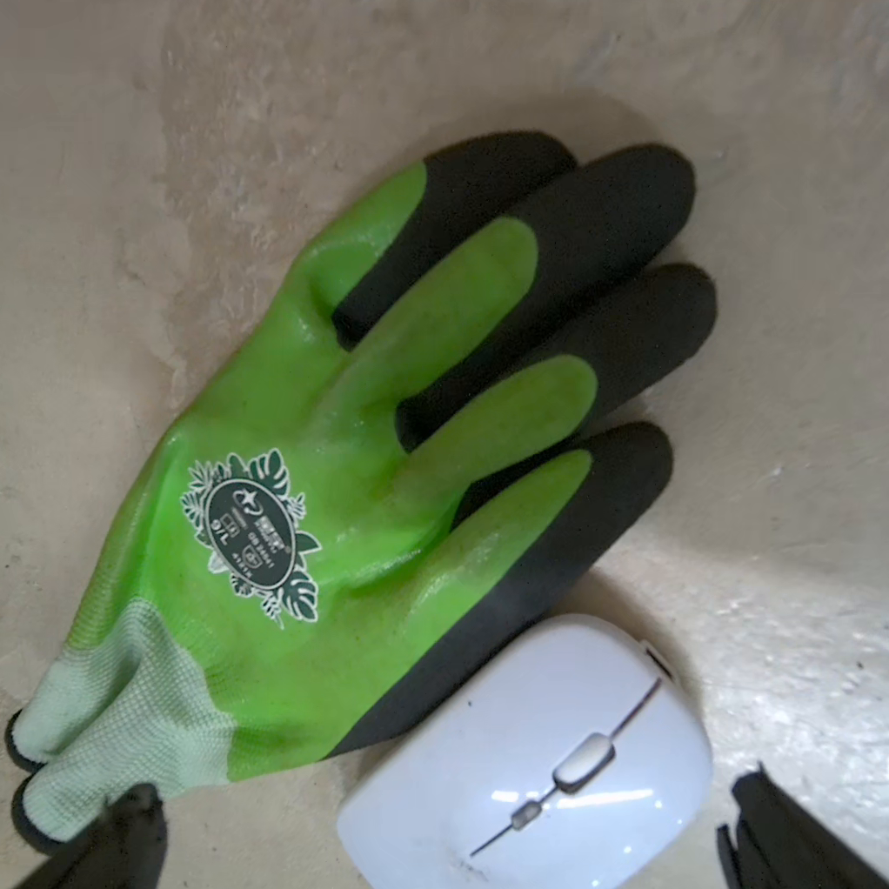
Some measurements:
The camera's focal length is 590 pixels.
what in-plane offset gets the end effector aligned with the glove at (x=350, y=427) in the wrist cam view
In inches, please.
Left 1.0 inches / up 1.5 inches

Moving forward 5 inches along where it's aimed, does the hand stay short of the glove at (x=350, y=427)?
No

